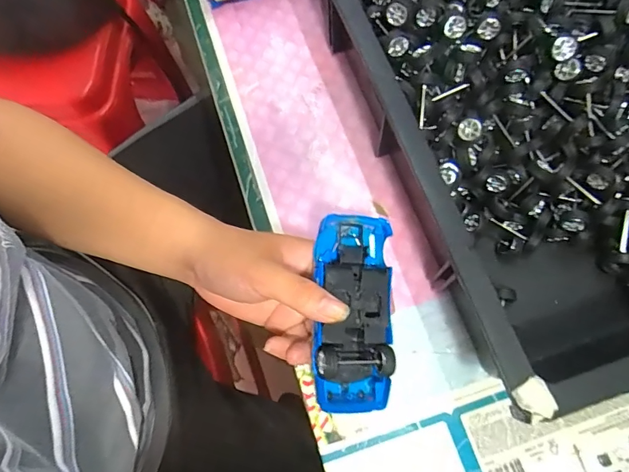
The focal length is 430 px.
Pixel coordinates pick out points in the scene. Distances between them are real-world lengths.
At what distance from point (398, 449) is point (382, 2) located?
1.158 ft

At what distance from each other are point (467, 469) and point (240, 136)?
337mm

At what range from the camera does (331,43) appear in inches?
16.76

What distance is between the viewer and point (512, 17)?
0.34m

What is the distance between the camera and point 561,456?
325mm

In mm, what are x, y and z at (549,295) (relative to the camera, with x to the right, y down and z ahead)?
(193, 49, 356)

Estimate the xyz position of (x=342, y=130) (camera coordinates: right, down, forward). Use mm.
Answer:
(26, -100, 411)

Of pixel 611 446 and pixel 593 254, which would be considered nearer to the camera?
pixel 611 446

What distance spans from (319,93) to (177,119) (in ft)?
0.76

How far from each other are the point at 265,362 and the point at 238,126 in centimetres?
70.5

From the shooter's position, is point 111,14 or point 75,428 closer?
point 75,428

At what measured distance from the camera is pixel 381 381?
0.30 metres

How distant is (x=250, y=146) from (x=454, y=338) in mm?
247

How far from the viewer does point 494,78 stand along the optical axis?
13.66 inches

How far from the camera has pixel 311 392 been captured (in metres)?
0.34

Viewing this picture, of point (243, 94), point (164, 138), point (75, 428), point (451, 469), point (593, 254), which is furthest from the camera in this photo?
point (164, 138)

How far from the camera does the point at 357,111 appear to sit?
416 millimetres

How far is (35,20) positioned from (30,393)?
2.246 ft

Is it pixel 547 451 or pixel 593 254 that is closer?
pixel 547 451

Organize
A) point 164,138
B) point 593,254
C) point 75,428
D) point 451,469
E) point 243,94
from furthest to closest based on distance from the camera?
point 164,138, point 243,94, point 593,254, point 451,469, point 75,428

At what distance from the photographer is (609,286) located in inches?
14.20

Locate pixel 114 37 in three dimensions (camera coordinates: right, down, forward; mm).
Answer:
(-338, -335, 733)

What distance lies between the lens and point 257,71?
437 millimetres
